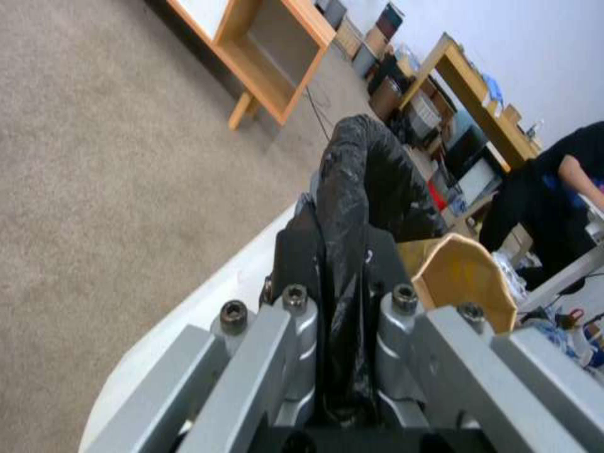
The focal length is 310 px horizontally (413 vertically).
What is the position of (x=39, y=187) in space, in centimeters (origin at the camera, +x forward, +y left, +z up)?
(58.2, 50.8, 5.6)

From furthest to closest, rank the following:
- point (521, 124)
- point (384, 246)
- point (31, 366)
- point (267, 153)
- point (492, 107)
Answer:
point (521, 124)
point (492, 107)
point (267, 153)
point (31, 366)
point (384, 246)

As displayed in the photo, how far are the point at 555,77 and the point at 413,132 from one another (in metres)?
1.715

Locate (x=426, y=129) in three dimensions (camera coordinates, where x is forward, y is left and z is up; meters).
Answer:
(3.144, -1.281, 0.750)

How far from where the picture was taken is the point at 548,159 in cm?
194.1

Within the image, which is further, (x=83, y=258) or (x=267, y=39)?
(x=267, y=39)

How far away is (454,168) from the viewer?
10.616 ft

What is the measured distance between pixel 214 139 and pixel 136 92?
0.822 ft

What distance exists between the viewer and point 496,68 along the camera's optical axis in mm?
3489

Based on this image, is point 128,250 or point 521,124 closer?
point 128,250

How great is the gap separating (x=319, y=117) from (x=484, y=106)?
197.1 cm

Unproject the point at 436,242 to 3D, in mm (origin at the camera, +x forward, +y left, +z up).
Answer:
(193, -85, -8)

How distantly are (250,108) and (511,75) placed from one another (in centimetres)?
352.6

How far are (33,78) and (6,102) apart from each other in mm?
91

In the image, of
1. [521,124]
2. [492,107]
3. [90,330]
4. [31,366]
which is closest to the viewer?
[31,366]

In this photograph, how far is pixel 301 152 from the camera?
142.6 cm

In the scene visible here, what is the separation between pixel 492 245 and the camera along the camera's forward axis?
197.5cm

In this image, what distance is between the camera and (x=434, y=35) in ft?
11.805

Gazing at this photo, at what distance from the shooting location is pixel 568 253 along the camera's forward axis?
1934mm

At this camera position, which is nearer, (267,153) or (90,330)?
(90,330)

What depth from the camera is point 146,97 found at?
0.910 metres

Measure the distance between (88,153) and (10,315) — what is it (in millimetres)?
322

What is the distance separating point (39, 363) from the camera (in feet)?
1.494
